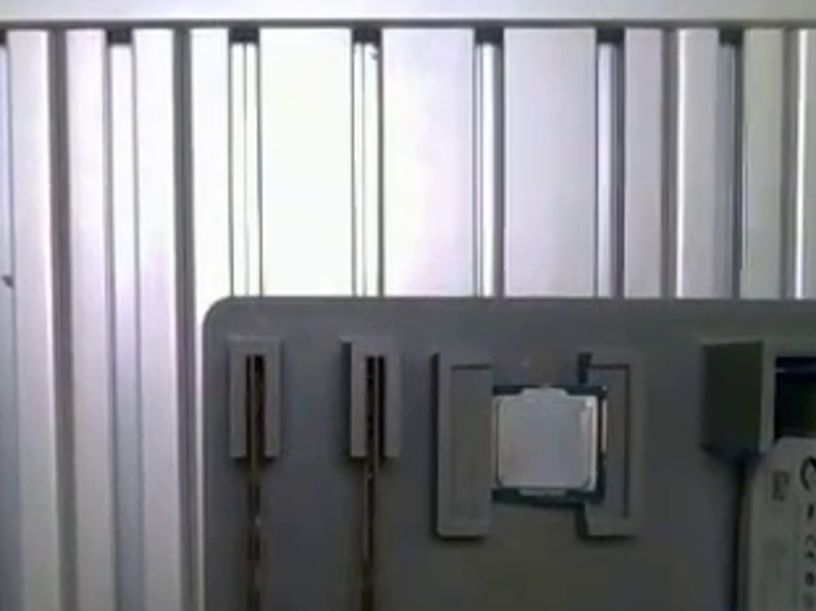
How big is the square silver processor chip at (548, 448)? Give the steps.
True size ≈ 3.3 cm
Edge pixels: (548, 389), (548, 494)
Apparent size = 494 - 389 = 105 px
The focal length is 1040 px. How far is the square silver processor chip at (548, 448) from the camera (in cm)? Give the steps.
Depth = focal length · true size / apparent size = 1040 · 3.3 / 105 = 32.7 cm
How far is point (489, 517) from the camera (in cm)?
32.2
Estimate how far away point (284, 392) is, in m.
0.33
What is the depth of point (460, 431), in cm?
32.1
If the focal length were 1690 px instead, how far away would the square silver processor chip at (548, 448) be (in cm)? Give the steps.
Depth = focal length · true size / apparent size = 1690 · 3.3 / 105 = 53.1 cm
